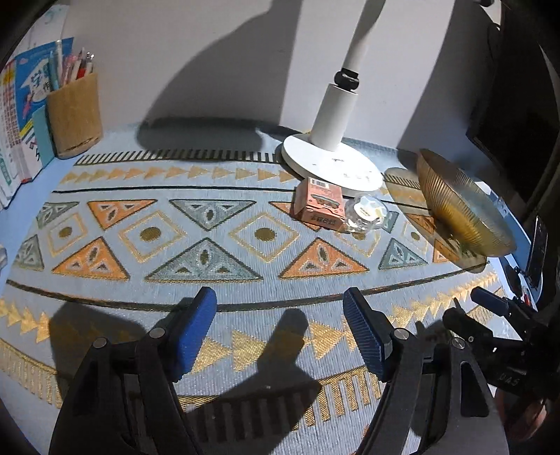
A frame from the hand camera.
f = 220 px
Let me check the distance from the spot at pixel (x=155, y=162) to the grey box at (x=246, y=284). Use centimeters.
no grey box in this image
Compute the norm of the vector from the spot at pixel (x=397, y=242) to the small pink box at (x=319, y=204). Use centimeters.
10.8 centimetres
